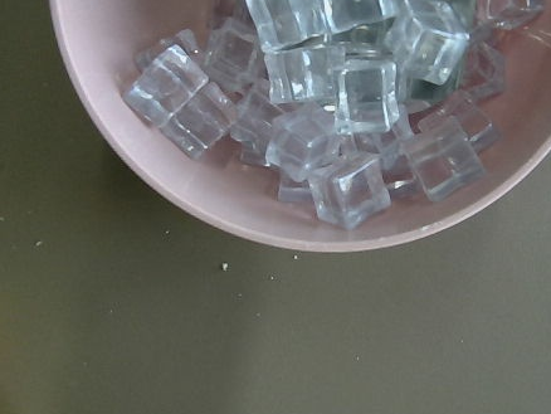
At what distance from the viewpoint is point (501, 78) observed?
0.25 meters

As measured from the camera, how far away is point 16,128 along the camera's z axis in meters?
0.31

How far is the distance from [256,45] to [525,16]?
11.4cm

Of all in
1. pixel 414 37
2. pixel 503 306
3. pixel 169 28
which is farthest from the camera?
pixel 503 306

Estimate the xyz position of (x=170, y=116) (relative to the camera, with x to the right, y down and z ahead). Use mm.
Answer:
(-43, -37, 240)

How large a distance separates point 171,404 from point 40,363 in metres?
0.07

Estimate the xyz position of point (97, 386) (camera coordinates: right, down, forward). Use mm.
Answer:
(-94, 95, 321)

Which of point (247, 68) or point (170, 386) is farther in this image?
point (170, 386)

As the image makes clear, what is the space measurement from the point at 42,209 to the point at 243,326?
0.12m

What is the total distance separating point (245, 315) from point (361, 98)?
0.15 metres

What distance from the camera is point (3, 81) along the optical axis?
0.31 m

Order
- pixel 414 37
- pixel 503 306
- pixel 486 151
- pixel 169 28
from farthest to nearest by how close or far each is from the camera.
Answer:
pixel 503 306 → pixel 169 28 → pixel 486 151 → pixel 414 37

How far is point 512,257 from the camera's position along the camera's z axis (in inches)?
11.66

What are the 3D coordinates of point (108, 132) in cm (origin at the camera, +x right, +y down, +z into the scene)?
(-5.9, -2.6, 21.0)

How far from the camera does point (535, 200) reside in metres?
0.29

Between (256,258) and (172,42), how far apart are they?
0.390 ft

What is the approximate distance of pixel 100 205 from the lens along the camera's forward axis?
313mm

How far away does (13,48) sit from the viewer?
0.31 m

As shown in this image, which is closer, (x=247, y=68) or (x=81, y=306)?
(x=247, y=68)

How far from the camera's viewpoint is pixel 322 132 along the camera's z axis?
22.5 centimetres

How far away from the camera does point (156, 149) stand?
230mm

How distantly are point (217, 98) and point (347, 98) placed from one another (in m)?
0.06

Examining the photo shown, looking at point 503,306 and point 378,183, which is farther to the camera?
point 503,306
